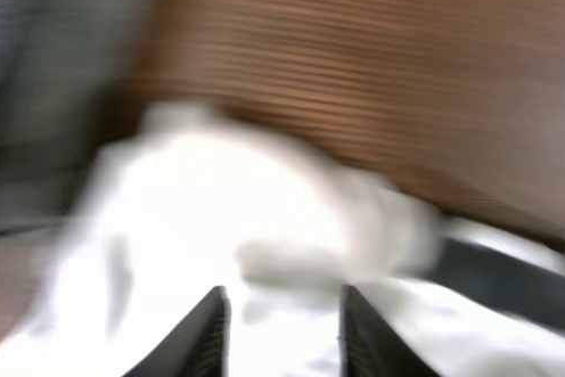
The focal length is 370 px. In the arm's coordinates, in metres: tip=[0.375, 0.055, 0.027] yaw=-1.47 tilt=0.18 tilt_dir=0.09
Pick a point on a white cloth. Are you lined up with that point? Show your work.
White cloth: pixel (222, 206)
Spot straight below the gripper: (284, 245)
Error right in the image ≈ -0.021 m
Error up in the image ≈ 0.014 m
Image right, in the arm's axes = (cos(yaw), sin(yaw)) = (cos(-1.47), sin(-1.47)) = (0.101, -0.995)
Image up, in the arm's axes = (-sin(yaw), cos(yaw)) = (0.995, 0.101)
Move = error right × image right + error up × image up = -0.021 × (0.101, -0.995) + 0.014 × (0.995, 0.101) = (0.012, 0.022) m
Target = tip + move = (0.375, 0.055) + (0.012, 0.022) = (0.387, 0.077) m
Distance to move = √(0.012² + 0.022²) = 0.025 m
Lined up (within 0.02 m)? 0.025 ≥ 0.02, so no
